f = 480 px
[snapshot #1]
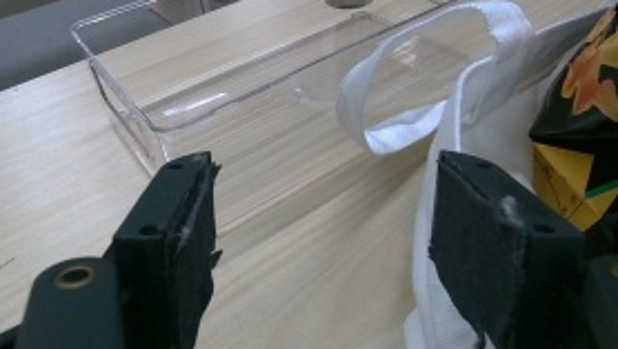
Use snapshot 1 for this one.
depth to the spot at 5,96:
395 millimetres
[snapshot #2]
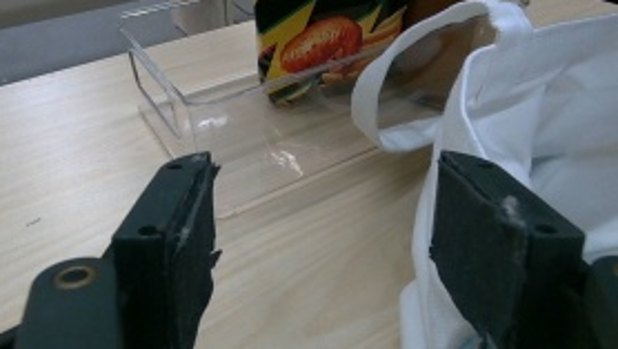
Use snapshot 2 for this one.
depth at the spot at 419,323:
215 millimetres
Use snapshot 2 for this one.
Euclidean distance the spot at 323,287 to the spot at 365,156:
115 millimetres
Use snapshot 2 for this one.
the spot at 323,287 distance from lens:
250 millimetres
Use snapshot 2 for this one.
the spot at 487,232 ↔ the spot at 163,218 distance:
54 millimetres
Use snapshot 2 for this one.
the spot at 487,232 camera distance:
83 millimetres
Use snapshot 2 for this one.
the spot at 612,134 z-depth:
280 millimetres
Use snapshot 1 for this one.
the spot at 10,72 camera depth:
1778 millimetres
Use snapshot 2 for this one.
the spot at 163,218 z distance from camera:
74 millimetres
